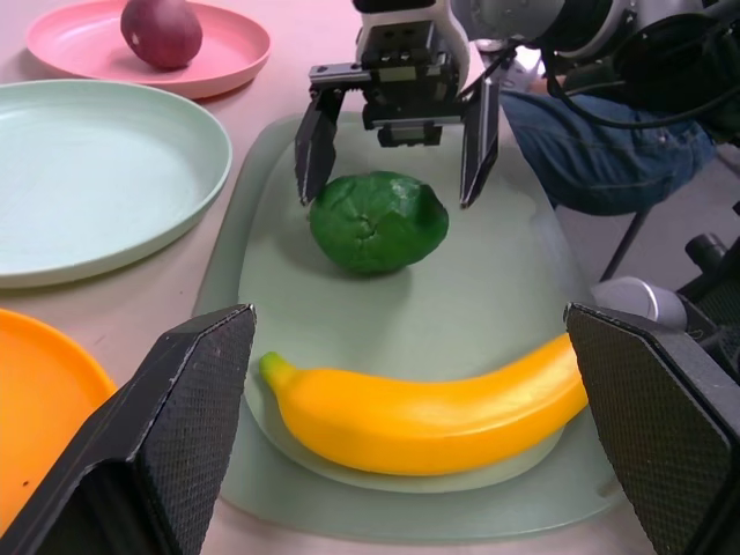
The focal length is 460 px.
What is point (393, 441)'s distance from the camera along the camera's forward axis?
0.16 meters

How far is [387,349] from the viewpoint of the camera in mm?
214

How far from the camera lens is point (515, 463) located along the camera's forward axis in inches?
7.06

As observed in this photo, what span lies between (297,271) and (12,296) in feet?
0.44

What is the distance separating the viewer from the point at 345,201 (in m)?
0.22

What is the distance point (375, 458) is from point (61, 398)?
121 millimetres

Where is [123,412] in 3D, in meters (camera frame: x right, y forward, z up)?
(-0.034, 0.061, -0.018)

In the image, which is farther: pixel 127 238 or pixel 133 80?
pixel 133 80

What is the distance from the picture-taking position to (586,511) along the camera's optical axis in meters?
0.17

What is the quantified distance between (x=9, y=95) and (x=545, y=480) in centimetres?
39.2

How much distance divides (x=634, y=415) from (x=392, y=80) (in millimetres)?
214

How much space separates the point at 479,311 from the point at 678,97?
0.799 feet

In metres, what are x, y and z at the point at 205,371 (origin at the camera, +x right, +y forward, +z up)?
(-0.027, 0.074, -0.015)

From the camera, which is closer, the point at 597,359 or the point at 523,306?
the point at 597,359

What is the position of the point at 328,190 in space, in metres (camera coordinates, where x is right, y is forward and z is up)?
(-0.021, 0.226, 0.045)

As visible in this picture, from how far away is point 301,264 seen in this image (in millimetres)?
244

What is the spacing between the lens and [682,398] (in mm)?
64

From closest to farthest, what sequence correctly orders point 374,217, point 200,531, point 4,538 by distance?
point 4,538, point 200,531, point 374,217

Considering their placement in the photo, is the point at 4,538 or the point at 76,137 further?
the point at 76,137

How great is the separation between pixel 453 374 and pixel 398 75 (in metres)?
0.16

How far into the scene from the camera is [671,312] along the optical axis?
15.99 inches

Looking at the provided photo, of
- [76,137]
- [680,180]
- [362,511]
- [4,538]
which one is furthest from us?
[680,180]

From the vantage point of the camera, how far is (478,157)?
204mm
